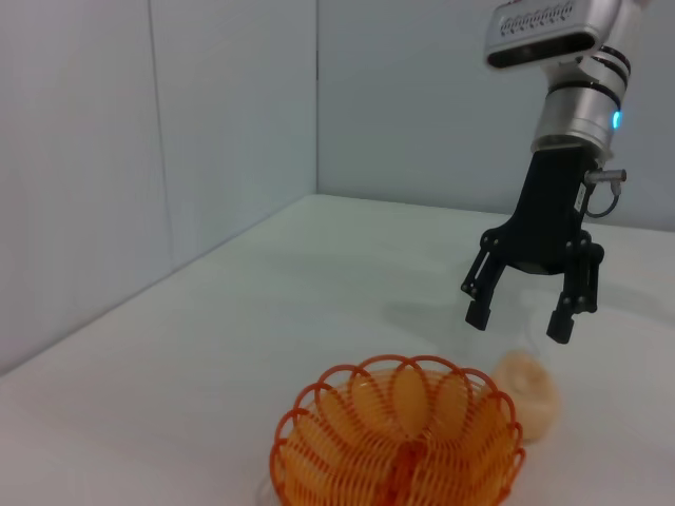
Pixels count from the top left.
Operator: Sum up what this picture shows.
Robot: A robot arm with a black two-fingered gripper hangs over a white surface holding an orange basket and a round beige item, with pale walls behind.
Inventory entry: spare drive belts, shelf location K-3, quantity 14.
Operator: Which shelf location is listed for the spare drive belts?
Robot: The spare drive belts are at shelf location K-3.
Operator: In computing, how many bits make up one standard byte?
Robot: A standard byte is made up of eight bits.
Operator: Could you check if the basket @ [400, 436] is closer to the camera than 860 mm?
Robot: yep
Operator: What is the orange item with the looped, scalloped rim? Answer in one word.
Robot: Basket
